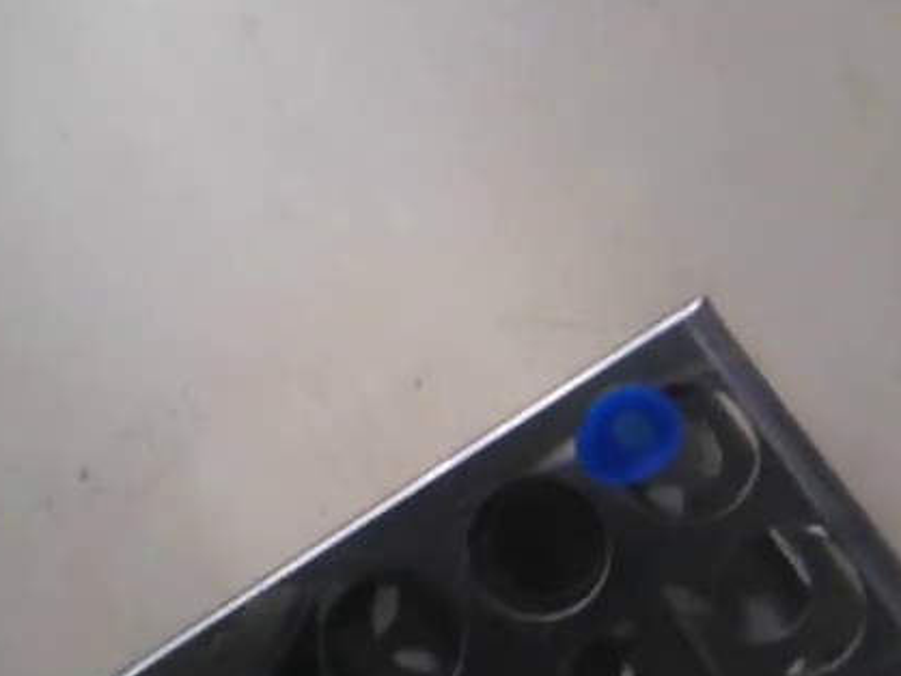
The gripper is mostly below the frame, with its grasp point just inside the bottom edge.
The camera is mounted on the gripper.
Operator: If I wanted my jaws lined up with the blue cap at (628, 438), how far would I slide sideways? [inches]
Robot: 0.9 inches to the right
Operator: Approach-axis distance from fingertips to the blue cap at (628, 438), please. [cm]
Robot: about 4.4 centimeters
